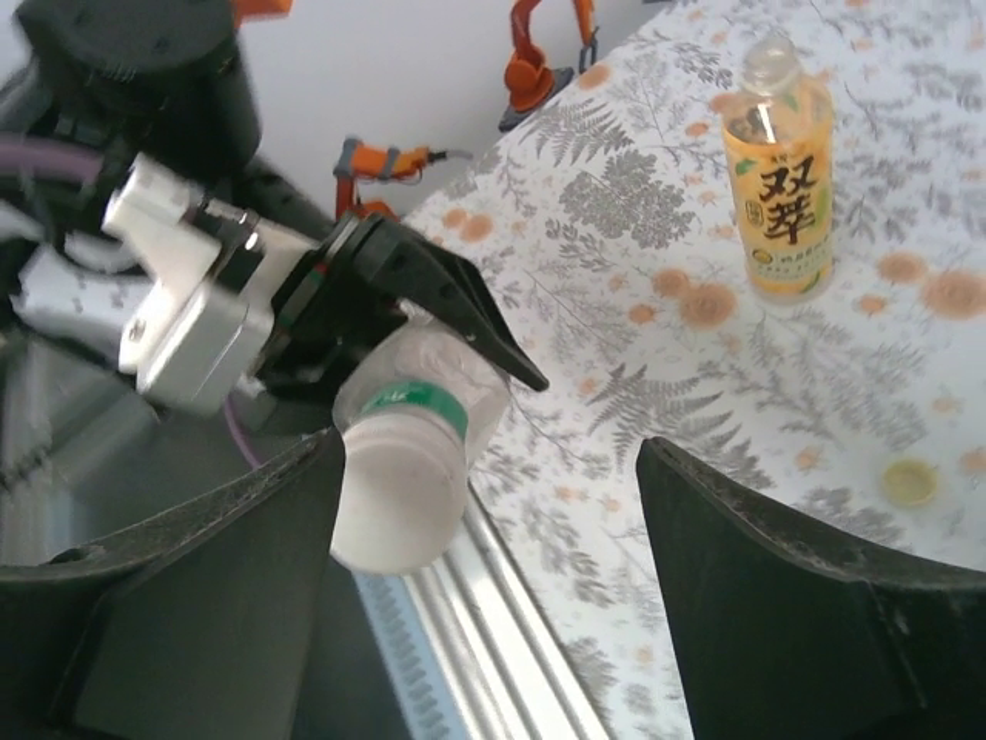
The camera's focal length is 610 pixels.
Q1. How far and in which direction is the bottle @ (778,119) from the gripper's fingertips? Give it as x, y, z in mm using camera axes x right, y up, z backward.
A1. (164, 162, -197)

